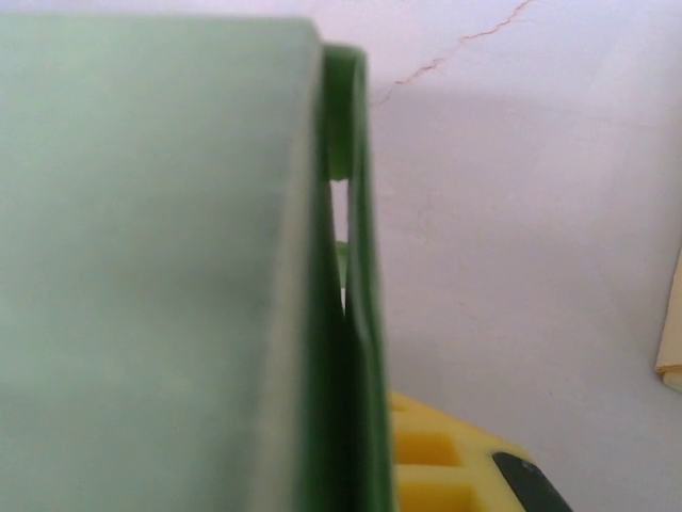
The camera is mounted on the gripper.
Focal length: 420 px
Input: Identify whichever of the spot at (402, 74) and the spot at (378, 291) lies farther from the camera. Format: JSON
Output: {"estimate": "spot at (402, 74)"}
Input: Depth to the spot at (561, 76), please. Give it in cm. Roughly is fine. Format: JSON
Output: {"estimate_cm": 14}
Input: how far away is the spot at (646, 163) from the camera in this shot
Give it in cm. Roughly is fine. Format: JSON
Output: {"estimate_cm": 12}
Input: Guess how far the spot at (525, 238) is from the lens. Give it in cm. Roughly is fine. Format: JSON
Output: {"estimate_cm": 12}
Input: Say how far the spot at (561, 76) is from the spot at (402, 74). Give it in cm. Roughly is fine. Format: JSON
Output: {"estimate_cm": 5}
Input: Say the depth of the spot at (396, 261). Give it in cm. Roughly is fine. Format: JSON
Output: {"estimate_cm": 12}
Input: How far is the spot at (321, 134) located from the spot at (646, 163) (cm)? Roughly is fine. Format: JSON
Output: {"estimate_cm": 10}
